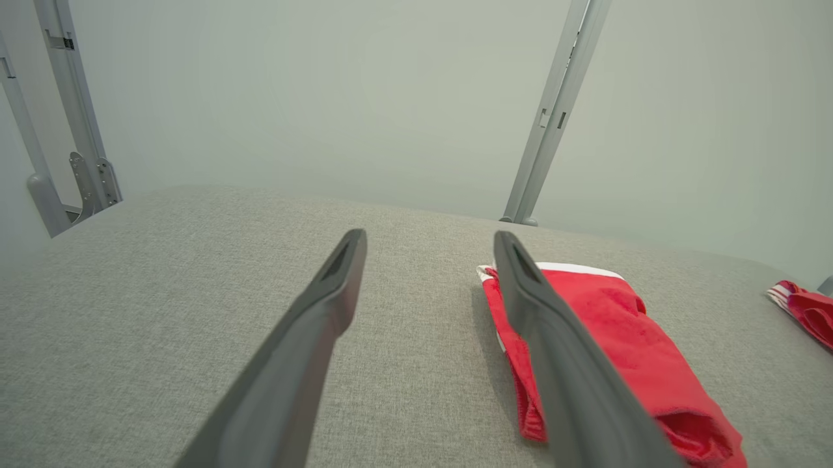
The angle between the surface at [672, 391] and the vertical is 54°.
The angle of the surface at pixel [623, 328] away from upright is 53°.
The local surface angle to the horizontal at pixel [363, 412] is 0°.
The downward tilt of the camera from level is 32°.
